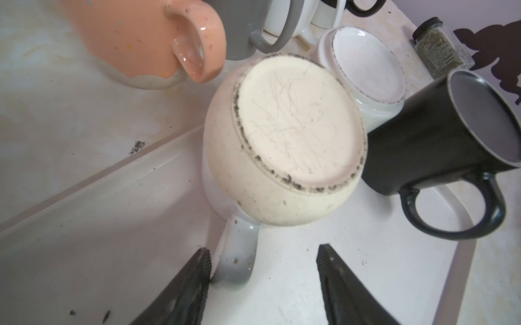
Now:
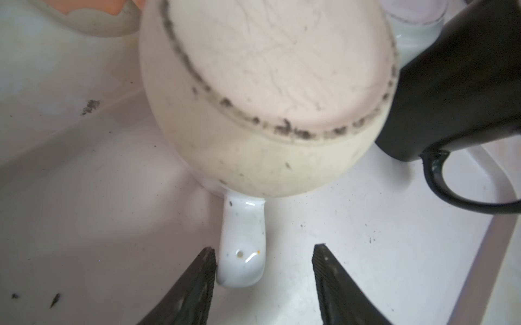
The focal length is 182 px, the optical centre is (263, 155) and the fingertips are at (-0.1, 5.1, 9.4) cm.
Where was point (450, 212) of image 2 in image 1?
[424, 239]
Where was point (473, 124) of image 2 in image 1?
[433, 171]
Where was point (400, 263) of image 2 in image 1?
[387, 283]
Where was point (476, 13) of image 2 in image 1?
[428, 95]
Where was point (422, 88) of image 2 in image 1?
[396, 141]
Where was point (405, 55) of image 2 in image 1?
[378, 121]
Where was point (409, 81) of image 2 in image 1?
[386, 135]
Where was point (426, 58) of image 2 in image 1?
[395, 121]
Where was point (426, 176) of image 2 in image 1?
[403, 208]
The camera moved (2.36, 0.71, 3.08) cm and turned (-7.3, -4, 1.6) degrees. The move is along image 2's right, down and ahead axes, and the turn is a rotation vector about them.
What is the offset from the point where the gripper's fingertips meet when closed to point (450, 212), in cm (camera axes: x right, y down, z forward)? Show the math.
In image 1: (424, 239)
Lens distortion: small
Without the rotation = (424, 239) rotated by (7.3, 4, -1.6) degrees = (441, 212)
Parallax in x = 441 - 450 = -9 px, too small to triangulate
Estimated depth ~ 16.6 cm
Right of the camera ~ 17.0 cm
Down from the camera ~ 4.9 cm
From the fingertips = (right, down, depth) - fingertips = (17.0, 4.9, 16.6) - (-0.1, 5.1, 9.4) = (17.1, -0.2, 7.2) cm
Between the fingers? no
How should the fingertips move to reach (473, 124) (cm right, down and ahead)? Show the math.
In image 1: (433, 171)
Lens distortion: small, but non-square pixels can throw off triangulation
Estimated depth ~ 11.1 cm
Right of the camera ~ 12.8 cm
Down from the camera ~ -1.7 cm
From the fingertips = (right, down, depth) - fingertips = (12.8, -1.7, 11.1) - (-0.1, 5.1, 9.4) = (12.9, -6.8, 1.7) cm
Between the fingers? no
